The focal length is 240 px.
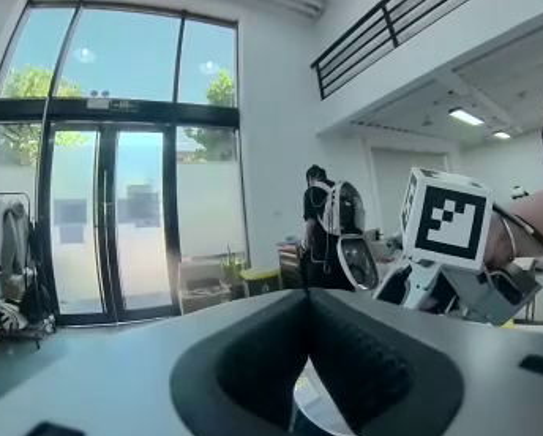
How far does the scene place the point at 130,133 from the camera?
11.265 ft

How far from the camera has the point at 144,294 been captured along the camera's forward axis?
354.9 centimetres

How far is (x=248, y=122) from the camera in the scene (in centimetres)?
385.9

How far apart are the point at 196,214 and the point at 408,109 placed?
425.8 cm

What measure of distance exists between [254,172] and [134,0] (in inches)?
161.78

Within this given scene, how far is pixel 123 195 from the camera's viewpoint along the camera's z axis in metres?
3.43

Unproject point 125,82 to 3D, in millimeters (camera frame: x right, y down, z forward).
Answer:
(-2526, -2131, 3346)

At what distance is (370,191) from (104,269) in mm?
5031

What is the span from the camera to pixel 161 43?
11.560ft

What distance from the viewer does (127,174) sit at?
11.290 feet

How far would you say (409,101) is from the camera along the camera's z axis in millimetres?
3391

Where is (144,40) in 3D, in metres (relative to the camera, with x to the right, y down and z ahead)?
(-2.445, -3.081, 3.414)

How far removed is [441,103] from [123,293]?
6242mm

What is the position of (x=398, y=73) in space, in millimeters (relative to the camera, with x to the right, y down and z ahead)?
(1697, -1940, 2543)

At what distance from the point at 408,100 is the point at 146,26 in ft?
16.59

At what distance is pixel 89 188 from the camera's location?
127.60 inches

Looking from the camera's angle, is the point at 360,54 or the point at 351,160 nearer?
the point at 360,54

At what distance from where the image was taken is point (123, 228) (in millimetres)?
3439

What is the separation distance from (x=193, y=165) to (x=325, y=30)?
3733 mm
